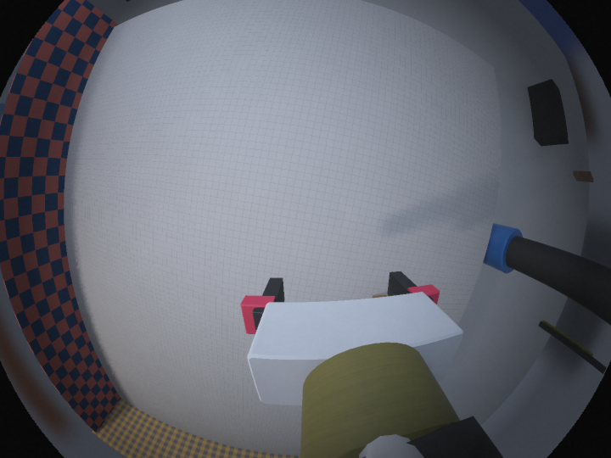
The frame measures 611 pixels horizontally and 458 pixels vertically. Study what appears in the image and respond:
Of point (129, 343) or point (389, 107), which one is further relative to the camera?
point (129, 343)

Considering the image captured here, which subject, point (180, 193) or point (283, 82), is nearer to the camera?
point (283, 82)

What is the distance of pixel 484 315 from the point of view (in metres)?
1.082

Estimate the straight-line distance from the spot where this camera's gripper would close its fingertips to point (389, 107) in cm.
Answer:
23.6

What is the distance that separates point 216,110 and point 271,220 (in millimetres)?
166

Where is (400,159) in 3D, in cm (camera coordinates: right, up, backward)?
(12.4, 9.2, -24.1)

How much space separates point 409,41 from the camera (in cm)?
20.5

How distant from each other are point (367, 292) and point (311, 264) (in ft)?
0.298

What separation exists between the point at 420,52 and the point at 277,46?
22.5 centimetres

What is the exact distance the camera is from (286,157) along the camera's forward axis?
0.239 metres

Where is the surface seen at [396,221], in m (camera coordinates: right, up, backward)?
(0.121, 0.010, -0.256)

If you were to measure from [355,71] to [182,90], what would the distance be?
0.247 m

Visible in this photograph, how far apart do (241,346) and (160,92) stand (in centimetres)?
42.3

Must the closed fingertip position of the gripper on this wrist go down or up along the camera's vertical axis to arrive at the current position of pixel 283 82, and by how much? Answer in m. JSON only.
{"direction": "up", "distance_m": 0.240}

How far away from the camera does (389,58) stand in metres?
0.214

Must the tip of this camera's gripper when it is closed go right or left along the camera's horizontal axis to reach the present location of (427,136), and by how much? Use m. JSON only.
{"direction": "right", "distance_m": 0.143}

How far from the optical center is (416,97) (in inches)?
8.86

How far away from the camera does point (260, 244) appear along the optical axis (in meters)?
0.257

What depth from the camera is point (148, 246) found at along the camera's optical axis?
255 millimetres

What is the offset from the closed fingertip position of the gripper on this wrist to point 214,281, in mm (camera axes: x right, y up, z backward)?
(-156, -24, -93)

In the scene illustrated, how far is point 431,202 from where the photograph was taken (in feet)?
0.827

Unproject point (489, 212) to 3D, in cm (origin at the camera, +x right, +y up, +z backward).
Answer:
(31.6, 2.8, -25.6)

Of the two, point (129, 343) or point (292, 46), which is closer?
point (292, 46)

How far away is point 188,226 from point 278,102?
202 millimetres

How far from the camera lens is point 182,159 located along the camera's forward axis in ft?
0.772
